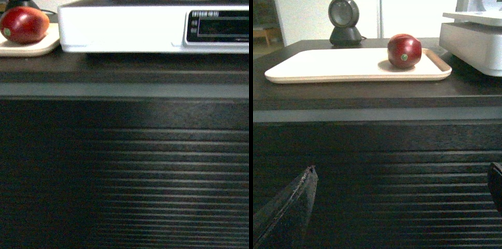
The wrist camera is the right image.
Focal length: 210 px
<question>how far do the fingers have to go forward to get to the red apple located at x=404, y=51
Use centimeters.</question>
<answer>29.1</answer>
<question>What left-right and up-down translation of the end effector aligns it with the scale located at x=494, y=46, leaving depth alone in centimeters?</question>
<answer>right: 14.1 / up: 2.4</answer>
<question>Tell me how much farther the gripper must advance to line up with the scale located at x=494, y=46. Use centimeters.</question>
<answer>21.7</answer>
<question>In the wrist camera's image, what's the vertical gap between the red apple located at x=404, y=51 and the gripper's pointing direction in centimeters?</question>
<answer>up: 0.4</answer>
